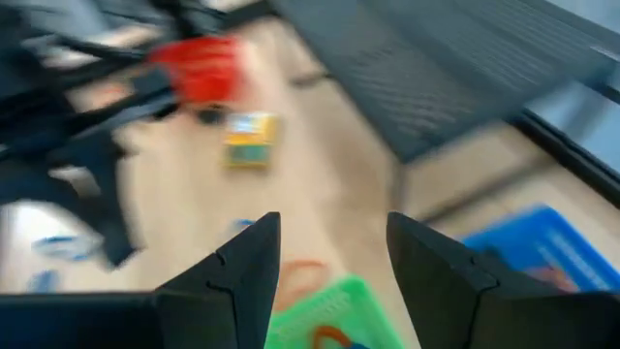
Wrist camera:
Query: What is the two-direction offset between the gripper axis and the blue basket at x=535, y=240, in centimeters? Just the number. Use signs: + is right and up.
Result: [+21.4, -11.6]
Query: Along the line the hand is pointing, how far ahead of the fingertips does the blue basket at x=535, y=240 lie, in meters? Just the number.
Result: 0.172
